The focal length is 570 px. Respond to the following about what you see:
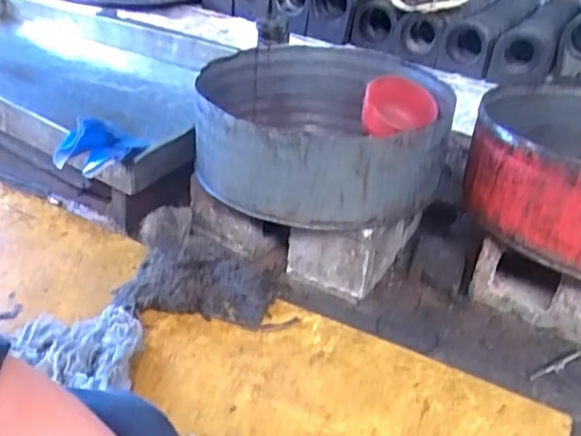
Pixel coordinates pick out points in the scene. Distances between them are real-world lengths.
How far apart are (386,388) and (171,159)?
697mm

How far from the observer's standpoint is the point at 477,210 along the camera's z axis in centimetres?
114.8

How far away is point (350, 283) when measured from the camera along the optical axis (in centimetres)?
118.0

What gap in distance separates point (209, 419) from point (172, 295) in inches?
10.35

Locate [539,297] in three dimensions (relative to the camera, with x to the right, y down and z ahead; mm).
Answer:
(521, 166, 1201)

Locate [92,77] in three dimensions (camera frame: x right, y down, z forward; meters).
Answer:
(-0.680, -0.482, 1.977)

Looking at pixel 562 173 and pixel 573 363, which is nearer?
pixel 562 173

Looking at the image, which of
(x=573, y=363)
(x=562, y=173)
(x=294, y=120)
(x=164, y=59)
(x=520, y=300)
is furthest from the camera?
(x=164, y=59)

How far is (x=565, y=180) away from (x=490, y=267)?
258 millimetres

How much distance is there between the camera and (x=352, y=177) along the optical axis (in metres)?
1.05

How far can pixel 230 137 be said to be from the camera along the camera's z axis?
3.569 feet

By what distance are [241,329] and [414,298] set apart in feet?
1.20

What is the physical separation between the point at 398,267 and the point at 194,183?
0.49 m

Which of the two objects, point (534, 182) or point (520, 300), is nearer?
point (534, 182)

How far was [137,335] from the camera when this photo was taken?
1.04m

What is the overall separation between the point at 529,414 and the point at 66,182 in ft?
3.86

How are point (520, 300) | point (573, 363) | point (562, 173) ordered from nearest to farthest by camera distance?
point (562, 173)
point (573, 363)
point (520, 300)

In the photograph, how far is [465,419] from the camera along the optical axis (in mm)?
953

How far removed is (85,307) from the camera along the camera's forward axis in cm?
119.2

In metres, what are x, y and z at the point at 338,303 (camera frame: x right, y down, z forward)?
(0.100, 0.176, 1.186)

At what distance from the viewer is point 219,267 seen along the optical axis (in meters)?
1.23

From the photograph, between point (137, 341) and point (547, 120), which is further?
point (547, 120)

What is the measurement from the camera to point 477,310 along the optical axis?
1178 millimetres
